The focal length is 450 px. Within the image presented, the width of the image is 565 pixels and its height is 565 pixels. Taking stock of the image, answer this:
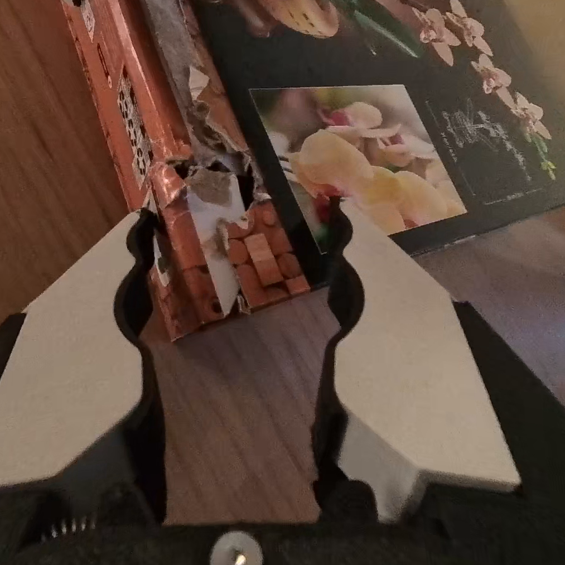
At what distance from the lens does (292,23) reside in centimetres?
17.0

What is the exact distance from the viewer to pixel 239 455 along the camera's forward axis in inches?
6.86

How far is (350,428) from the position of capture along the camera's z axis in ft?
0.238

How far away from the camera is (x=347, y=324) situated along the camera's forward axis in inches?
4.16

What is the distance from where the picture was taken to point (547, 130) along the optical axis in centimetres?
25.3

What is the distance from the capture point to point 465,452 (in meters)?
0.070

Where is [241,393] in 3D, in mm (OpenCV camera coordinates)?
(-18, 43, 182)

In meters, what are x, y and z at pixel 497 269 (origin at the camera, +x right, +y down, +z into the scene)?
(0.136, -0.011, 0.305)

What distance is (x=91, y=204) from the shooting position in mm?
167

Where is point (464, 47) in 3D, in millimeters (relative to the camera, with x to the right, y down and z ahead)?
(94, -125, 236)

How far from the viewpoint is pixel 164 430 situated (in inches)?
6.34

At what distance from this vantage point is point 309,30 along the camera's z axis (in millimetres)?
174
